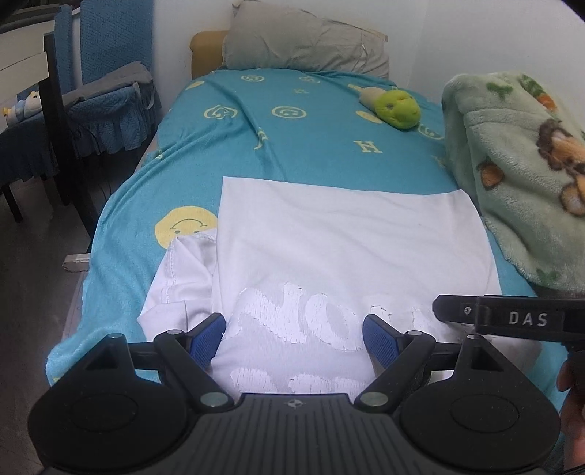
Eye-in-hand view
Question: Please compute the straight-line distance between the grey pillow at pixel (303, 40) and the pale green fleece blanket at pixel (512, 175).
Options: 546 mm | 2610 mm | 920 mm | 1550 mm
Answer: 920 mm

Question: From where this photo was taken, how far away is the green plush toy at pixel (400, 109)?
Options: 574 mm | 135 mm | 355 mm | 219 mm
Answer: 574 mm

Question: quick q: the grey pillow at pixel (303, 40) under 520 mm from the cam?
Options: No | Yes
Answer: No

Question: Measure the green plush toy at pixel (400, 109) to the point at (281, 188), straight line.
Options: 506 mm | 235 mm
Answer: 506 mm

